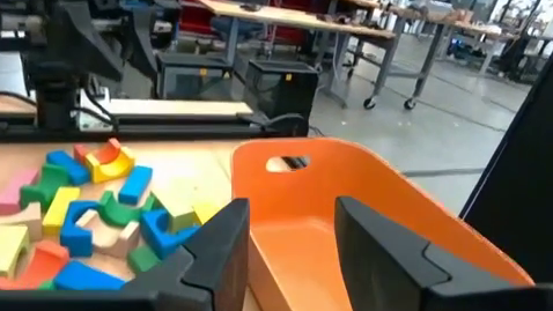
| more distant: the spot at [21, 13] or the spot at [398, 21] | the spot at [398, 21] |
| the spot at [69, 213] depth | 38.5 cm |
| the spot at [243, 22] depth estimate | 344.4 cm |
| distance from camera to the spot at [418, 194] | 40.2 cm |
| the spot at [5, 171] depth (from camera) | 46.5 cm |
| sensor-to-spot at [410, 200] distance | 41.1 cm |
